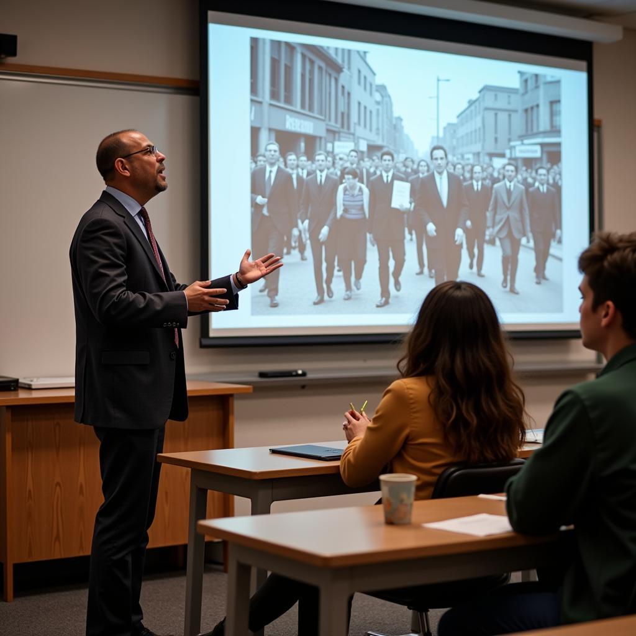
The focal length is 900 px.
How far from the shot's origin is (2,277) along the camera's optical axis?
4309 mm

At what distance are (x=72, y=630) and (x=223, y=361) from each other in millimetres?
1790

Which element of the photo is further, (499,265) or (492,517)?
(499,265)

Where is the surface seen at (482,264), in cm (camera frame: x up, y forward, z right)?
(34, 566, 103)

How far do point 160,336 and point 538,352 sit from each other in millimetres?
3491

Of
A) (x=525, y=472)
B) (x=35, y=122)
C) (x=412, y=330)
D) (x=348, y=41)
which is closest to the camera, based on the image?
(x=525, y=472)

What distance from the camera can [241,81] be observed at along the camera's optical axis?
482 centimetres

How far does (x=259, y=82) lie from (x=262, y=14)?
1.18ft

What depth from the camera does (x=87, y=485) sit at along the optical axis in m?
3.97

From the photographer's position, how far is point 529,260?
583 cm

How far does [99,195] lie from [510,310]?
8.84 feet

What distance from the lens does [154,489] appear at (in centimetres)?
310

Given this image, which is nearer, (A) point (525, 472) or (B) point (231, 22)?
(A) point (525, 472)

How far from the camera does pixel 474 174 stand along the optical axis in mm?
5629

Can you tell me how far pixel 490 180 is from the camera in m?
5.69

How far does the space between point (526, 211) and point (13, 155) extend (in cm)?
318

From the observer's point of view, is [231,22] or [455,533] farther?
[231,22]

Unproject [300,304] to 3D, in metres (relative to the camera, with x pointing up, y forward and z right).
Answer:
(0.08, 5.07, -0.10)

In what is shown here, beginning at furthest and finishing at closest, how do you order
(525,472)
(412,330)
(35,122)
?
(35,122), (412,330), (525,472)

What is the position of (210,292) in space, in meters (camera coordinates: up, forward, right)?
(0.09, 3.04, -0.36)

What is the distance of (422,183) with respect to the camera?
5.45 metres

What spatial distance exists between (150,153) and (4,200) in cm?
145

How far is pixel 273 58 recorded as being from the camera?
4926mm
